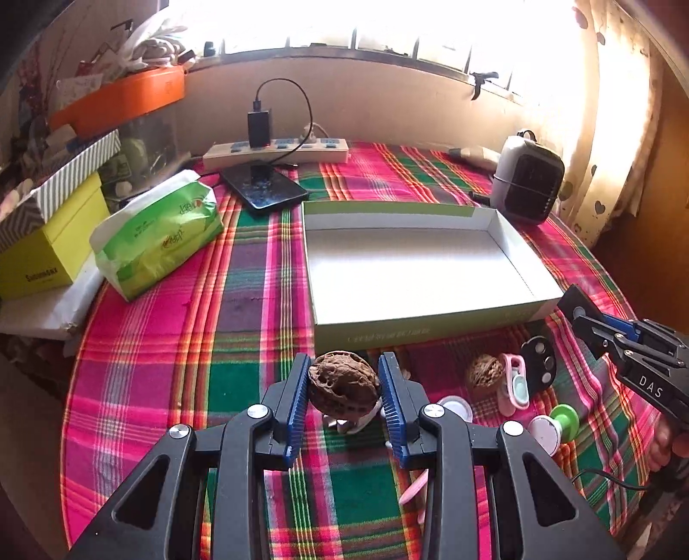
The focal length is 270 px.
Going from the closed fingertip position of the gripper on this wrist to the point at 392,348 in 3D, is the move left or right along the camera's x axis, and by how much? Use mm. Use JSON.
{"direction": "right", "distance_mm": 36}

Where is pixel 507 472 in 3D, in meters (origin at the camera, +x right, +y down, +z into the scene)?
(0.043, 0.048, 0.049)

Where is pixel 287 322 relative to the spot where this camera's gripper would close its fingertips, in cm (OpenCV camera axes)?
(-4.3, -1.3, 6.7)

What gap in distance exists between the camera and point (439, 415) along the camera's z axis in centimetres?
7.4

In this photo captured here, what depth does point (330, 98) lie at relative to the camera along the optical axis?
46.0 centimetres

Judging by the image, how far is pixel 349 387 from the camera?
0.103 meters

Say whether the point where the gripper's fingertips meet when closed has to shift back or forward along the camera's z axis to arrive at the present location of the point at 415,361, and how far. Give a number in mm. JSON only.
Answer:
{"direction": "forward", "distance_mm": 54}

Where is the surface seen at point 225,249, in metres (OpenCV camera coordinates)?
(-0.120, -0.044, 0.247)

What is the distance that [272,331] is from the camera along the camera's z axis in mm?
191

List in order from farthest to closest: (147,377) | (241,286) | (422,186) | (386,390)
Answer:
(422,186)
(241,286)
(147,377)
(386,390)

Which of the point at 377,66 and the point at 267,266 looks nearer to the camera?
the point at 267,266

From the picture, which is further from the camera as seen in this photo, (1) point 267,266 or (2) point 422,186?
(2) point 422,186

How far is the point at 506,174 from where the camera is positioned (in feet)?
0.994

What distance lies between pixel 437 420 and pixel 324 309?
5.66 inches

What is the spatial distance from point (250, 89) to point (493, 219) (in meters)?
0.525

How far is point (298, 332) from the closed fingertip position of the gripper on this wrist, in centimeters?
7.0

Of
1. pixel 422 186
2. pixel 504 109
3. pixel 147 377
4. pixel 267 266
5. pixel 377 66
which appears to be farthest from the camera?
pixel 504 109

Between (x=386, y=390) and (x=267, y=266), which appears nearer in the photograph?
(x=386, y=390)

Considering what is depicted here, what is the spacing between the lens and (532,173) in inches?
11.20

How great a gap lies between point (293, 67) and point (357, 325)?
552 millimetres

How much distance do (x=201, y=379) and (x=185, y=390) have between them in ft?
0.050

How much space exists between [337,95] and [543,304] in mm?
547

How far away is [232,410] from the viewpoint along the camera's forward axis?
0.149 m

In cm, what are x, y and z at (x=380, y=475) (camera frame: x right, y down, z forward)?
(2.1, 10.9, 13.0)

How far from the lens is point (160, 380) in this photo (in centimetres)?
15.2

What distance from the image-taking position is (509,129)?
0.521 m

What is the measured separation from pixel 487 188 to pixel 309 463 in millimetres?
516
